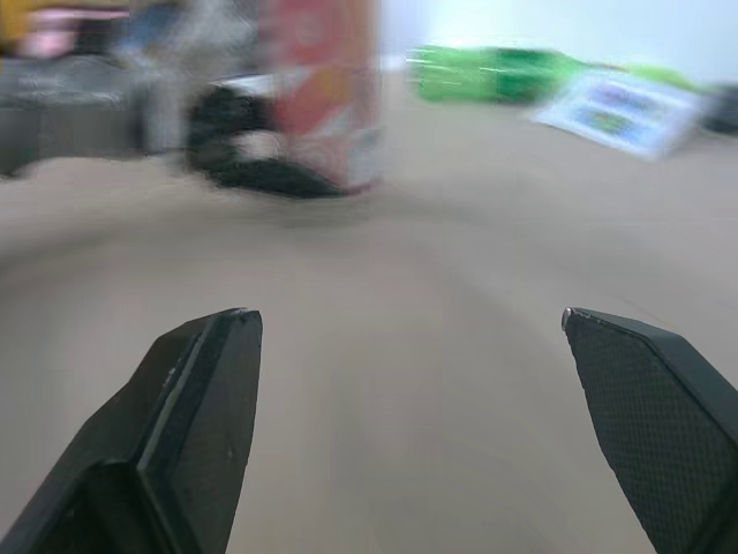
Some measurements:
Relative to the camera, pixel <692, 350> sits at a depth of 7 centimeters.
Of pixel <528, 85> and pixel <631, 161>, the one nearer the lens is pixel <631, 161>.
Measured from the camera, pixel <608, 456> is 8 centimeters away.
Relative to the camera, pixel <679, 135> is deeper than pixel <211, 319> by 34 centimeters.
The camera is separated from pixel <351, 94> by 33 centimeters.
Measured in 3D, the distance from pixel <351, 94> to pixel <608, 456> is 31 centimeters.
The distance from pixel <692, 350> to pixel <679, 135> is 45 centimeters.
